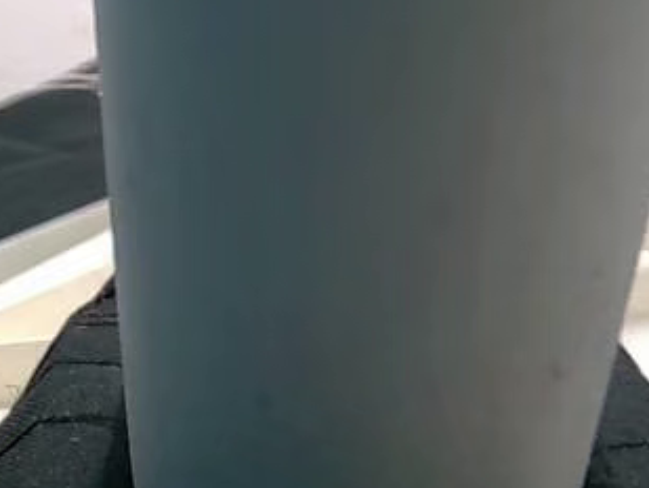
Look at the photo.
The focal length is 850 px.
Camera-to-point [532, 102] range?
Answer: Point [532, 102] sits 2.0 in from the camera.
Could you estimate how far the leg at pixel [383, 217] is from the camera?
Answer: The leg at pixel [383, 217] sits 2.0 in from the camera.
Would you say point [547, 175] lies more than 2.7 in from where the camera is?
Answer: No.
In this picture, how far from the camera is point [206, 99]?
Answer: The photo places point [206, 99] at a depth of 2.0 in.
